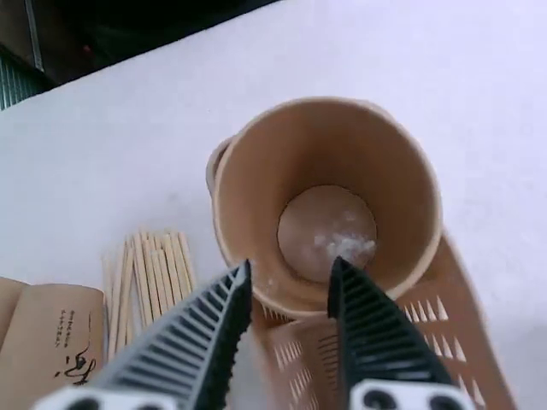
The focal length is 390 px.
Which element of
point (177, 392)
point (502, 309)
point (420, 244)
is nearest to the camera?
point (177, 392)

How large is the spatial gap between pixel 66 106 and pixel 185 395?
29.4 cm

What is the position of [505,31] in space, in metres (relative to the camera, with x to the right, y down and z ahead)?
(0.178, -0.126, 0.287)

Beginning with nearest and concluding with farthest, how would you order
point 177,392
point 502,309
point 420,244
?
point 177,392, point 420,244, point 502,309

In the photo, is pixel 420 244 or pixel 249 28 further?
pixel 249 28

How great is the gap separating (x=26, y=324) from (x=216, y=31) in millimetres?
244

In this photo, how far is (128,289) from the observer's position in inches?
10.78

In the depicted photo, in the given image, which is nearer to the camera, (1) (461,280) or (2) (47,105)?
(1) (461,280)

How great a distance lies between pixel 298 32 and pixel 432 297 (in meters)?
0.228

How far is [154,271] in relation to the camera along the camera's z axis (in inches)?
10.92

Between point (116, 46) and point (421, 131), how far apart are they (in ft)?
1.465

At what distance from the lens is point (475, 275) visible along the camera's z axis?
256mm

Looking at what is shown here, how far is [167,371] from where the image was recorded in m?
0.088

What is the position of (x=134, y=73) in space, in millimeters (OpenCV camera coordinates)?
(-104, -102, 311)

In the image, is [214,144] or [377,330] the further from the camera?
[214,144]

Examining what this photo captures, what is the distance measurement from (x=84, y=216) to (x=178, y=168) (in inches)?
3.09

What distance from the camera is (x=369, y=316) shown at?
0.106 m

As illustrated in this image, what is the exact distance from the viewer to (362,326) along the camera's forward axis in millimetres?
103

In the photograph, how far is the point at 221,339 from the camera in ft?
0.323

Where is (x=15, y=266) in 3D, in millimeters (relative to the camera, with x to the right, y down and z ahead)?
(-184, 48, 287)

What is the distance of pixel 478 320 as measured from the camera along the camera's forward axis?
0.445 feet

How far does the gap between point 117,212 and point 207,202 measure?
0.068m

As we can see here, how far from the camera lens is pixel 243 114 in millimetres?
294
